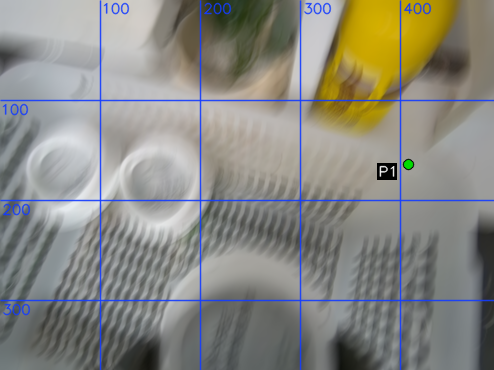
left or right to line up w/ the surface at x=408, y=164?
Right
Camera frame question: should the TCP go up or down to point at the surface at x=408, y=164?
Up
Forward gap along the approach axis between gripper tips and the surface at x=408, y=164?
105 mm
